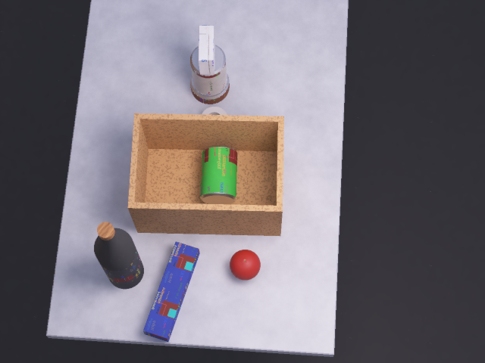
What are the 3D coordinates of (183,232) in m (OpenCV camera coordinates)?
(-0.122, 0.107, 2.137)

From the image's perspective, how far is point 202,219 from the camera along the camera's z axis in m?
2.047

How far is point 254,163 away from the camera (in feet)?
7.195

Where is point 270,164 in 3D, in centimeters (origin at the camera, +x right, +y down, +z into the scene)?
(5.9, -3.6, 219.2)

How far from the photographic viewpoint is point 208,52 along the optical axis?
2049 millimetres

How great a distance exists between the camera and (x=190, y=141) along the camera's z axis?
2162 millimetres

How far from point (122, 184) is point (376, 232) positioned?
1.003 meters

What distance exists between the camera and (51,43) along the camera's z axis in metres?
3.161

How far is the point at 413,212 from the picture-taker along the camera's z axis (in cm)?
296.3

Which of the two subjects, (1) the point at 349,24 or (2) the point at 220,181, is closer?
(2) the point at 220,181

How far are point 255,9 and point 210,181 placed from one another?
0.454m

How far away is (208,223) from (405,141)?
113.0 centimetres

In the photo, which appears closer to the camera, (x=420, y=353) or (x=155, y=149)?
(x=155, y=149)

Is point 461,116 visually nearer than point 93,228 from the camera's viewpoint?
No

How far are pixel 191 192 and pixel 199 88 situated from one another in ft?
0.733

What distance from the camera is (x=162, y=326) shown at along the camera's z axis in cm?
204.5

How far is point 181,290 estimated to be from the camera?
2069mm

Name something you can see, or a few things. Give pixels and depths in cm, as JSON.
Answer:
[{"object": "can", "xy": [219, 175], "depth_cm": 210.7}]
